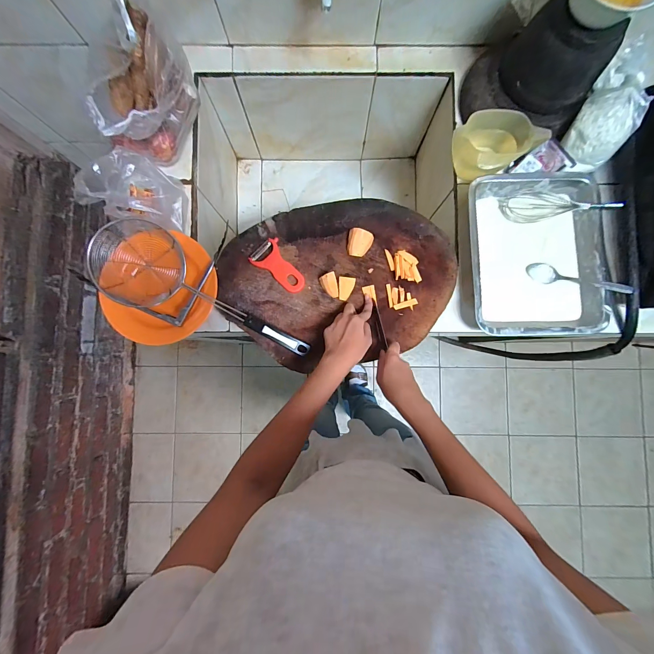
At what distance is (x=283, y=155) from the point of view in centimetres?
85.5

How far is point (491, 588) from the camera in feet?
0.578

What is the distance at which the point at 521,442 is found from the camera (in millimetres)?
1288

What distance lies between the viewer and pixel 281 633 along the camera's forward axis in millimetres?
163

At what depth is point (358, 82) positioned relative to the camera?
25.13 inches

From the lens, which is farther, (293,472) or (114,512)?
(114,512)

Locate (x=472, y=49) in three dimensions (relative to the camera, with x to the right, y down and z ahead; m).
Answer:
(0.300, -0.572, 0.615)

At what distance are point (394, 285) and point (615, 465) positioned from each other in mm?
1486

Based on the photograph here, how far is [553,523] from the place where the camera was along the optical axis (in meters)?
1.268

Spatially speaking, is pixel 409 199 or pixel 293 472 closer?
pixel 293 472

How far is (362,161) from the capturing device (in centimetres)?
88.3

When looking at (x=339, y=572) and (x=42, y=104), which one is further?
(x=42, y=104)

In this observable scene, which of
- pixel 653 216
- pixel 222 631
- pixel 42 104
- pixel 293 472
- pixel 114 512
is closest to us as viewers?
pixel 222 631

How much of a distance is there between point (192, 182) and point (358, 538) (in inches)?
26.07

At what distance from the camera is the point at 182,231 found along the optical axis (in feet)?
1.851

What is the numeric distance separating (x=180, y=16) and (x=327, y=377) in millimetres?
715

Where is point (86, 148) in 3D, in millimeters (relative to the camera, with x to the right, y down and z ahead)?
(-727, -540, 903)

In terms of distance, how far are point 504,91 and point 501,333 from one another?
0.441 metres

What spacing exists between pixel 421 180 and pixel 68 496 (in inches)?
58.07

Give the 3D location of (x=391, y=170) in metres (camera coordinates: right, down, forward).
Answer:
(0.190, -0.464, 0.885)

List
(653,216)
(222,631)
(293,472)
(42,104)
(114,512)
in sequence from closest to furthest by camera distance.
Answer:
(222,631)
(293,472)
(653,216)
(42,104)
(114,512)

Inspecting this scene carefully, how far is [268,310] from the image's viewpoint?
55.6 centimetres

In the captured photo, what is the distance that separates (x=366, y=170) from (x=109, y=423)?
51.45 inches
